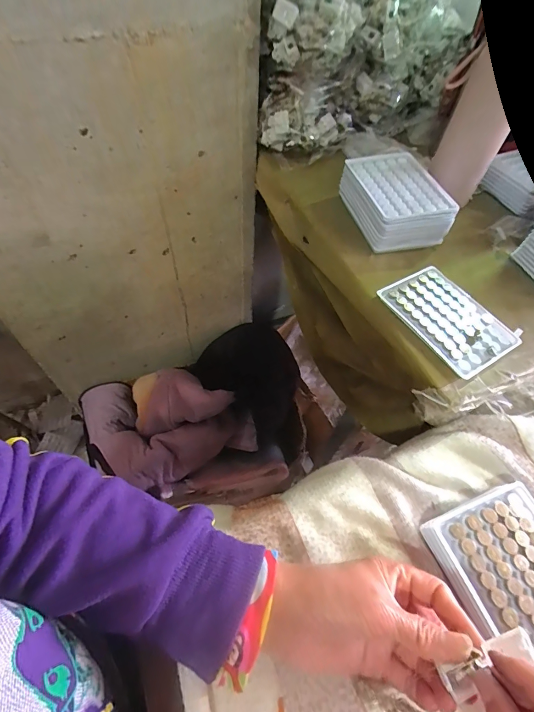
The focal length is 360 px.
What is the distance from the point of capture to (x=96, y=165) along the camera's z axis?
0.483 metres

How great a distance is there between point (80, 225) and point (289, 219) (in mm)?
308

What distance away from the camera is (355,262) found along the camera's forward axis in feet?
1.439

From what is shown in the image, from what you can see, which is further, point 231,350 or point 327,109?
point 231,350

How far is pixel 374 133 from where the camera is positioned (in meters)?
0.563

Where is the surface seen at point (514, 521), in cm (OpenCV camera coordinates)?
(19.6, 13.2, 28.8)

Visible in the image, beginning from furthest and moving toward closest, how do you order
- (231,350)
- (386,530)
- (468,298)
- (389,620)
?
(231,350)
(468,298)
(386,530)
(389,620)

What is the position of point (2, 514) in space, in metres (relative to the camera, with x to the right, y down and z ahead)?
(-0.157, 0.095, 0.216)

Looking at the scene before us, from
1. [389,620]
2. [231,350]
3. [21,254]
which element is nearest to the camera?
[389,620]

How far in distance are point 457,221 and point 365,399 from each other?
0.911ft

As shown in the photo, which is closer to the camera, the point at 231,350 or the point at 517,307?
the point at 517,307

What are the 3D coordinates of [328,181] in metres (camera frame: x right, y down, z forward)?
(0.088, -0.249, 0.518)

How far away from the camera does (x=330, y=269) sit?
449 millimetres

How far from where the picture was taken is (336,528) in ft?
0.990

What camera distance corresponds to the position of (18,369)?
3.235 ft

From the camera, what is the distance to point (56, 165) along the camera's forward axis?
1.555 feet

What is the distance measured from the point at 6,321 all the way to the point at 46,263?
14.5cm

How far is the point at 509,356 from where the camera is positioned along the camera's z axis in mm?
370

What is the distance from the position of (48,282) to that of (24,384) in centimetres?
60.6

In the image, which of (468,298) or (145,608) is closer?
(145,608)

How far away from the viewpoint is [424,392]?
0.348 meters

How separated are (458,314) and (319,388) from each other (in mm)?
642

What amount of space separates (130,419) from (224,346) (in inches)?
10.59
